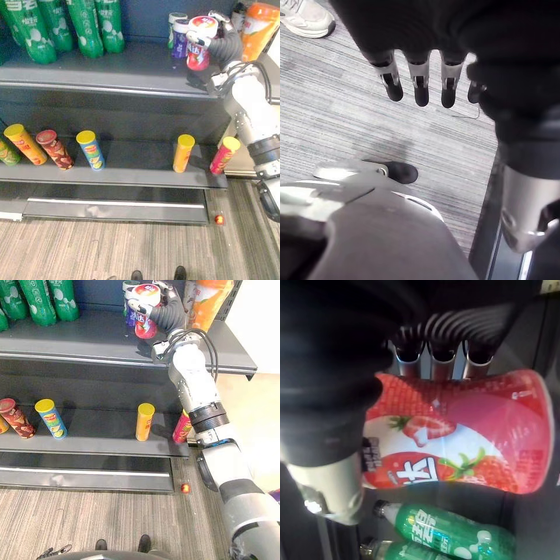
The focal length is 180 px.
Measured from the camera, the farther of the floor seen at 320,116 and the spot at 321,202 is the floor seen at 320,116.
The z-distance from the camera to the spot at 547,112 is 0.052 m.
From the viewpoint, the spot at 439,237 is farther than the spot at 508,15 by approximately 0.075 m.
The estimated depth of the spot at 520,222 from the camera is 0.081 m.
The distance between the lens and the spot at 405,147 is 0.569 m.
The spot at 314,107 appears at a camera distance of 0.575 m.
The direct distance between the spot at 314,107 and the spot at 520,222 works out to 0.626 m.
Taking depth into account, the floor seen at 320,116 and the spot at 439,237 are 0.563 m apart.
